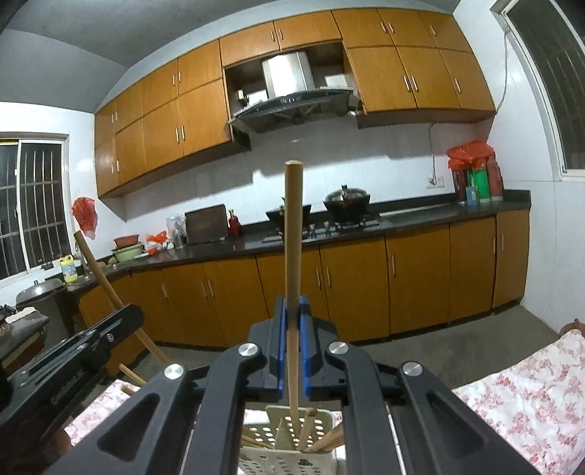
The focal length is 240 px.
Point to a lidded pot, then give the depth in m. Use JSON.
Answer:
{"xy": [347, 198], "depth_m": 1.418}

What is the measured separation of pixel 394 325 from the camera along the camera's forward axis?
1.340m

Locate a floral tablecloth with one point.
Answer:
(527,395)

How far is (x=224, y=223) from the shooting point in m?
1.955

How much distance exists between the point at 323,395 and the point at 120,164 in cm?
238.2

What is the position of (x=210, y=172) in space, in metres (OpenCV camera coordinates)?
(-0.721, -0.569, 1.965)

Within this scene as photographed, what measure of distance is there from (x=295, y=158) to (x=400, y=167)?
0.837 meters

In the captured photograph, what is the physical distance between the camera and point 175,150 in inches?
62.56

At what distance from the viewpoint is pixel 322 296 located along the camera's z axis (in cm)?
137.8

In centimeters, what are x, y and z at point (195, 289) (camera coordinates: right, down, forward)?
(-66.1, 35.5, 151.6)

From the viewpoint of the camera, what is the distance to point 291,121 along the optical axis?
65.67 inches

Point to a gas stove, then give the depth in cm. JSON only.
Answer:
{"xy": [325, 227], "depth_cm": 147.7}

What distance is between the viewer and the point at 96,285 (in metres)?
1.262

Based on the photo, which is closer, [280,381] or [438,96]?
[280,381]

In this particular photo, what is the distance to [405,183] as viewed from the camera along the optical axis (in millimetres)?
1702

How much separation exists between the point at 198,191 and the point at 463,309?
229.6 cm

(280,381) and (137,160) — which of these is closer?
(280,381)

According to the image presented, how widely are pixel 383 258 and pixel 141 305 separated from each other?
1.864m

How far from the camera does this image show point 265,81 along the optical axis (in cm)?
147.3
